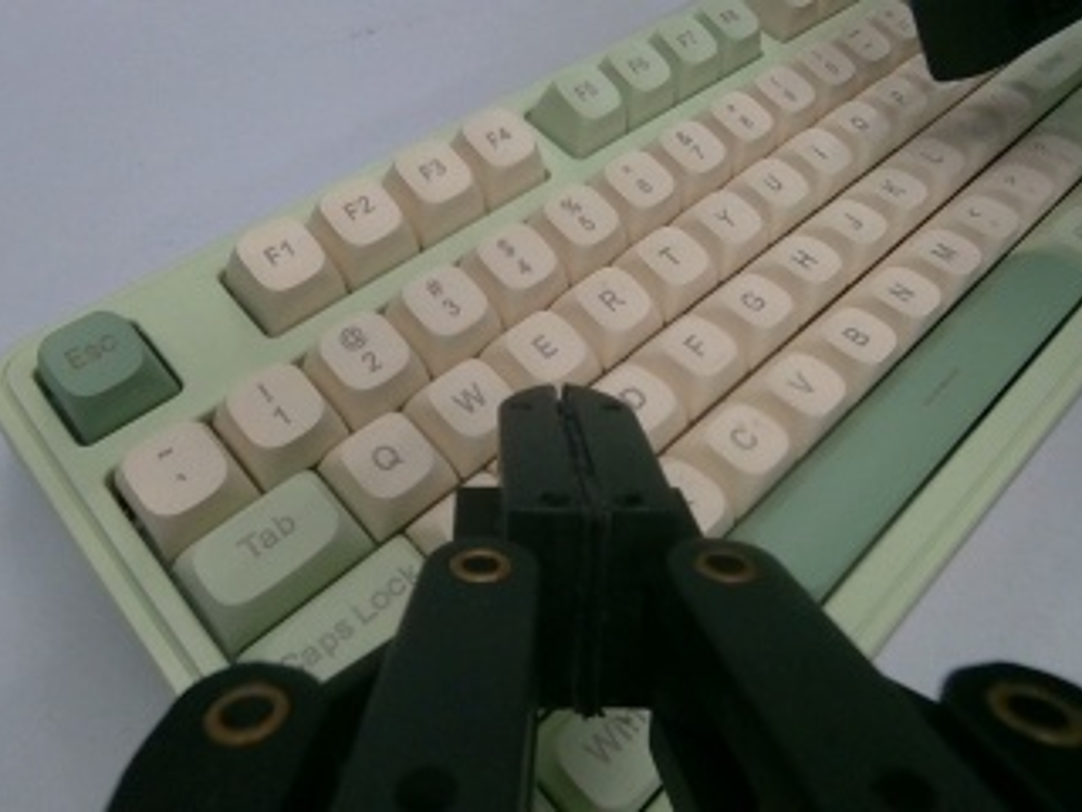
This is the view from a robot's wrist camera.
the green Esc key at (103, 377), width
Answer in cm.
roughly 1.9 cm
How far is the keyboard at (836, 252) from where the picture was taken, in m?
roughly 0.162 m
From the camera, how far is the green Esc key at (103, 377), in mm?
roughly 124 mm
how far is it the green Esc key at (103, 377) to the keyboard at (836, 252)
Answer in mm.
roughly 151 mm
